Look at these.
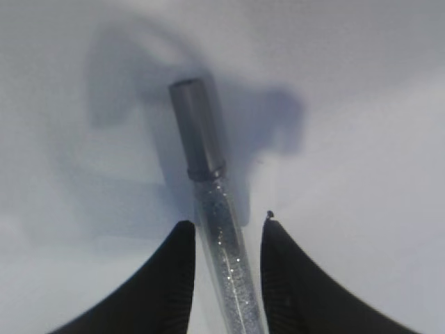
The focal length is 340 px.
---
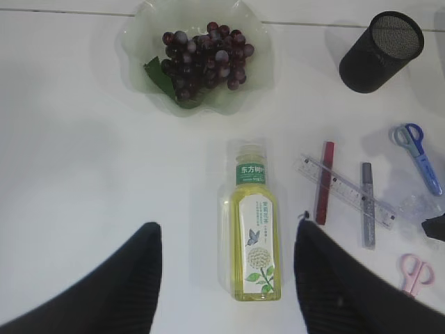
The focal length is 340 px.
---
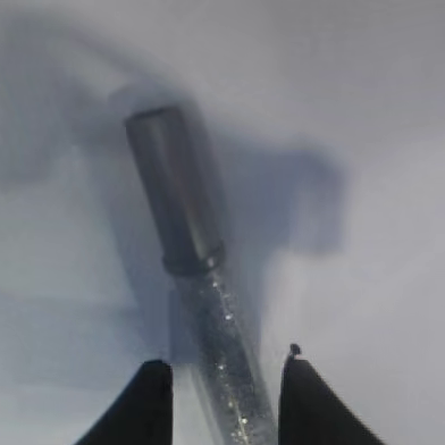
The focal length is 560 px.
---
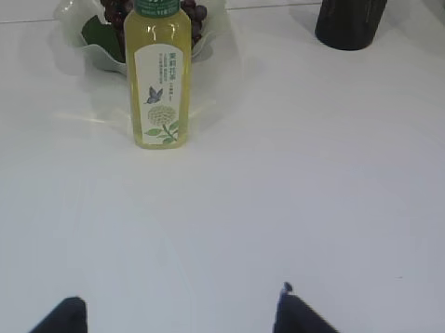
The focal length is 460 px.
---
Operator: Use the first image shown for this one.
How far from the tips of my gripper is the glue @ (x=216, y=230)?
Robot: Roughly 1 cm.
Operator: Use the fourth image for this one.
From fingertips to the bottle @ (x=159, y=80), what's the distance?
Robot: Looks like 35 cm.
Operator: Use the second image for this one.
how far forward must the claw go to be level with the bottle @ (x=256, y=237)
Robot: 26 cm or so.
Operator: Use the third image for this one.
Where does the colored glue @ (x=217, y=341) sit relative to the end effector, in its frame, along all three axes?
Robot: Travel 0 cm left, 1 cm up and 1 cm forward.
